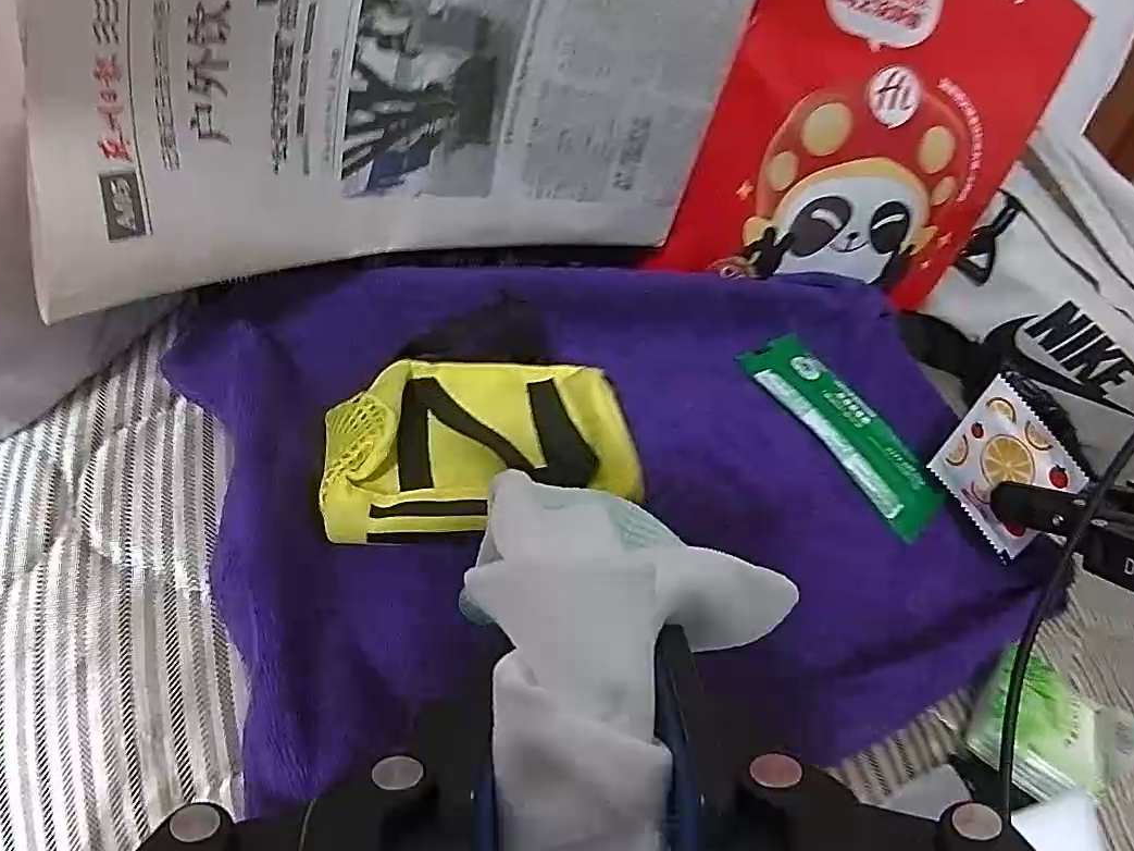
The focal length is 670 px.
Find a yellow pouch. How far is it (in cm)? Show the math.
Location: (420, 443)
Endpoints: (324, 456), (627, 429)
Size in the image = sqrt((627 - 324)**2 + (456 - 429)**2) = 304 px
Real size ~ 10.1 cm
Distance from the camera = focal length * real size / size in the image = 670 * 10.1 / 304 = 22.3 cm
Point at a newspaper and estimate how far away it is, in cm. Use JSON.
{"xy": [341, 1], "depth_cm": 16.8}
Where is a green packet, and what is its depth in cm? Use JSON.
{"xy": [867, 448], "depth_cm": 31.4}
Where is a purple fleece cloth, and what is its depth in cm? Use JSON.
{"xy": [348, 634], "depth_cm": 18.0}
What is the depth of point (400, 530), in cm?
19.7
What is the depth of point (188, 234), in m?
0.16
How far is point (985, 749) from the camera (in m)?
0.21
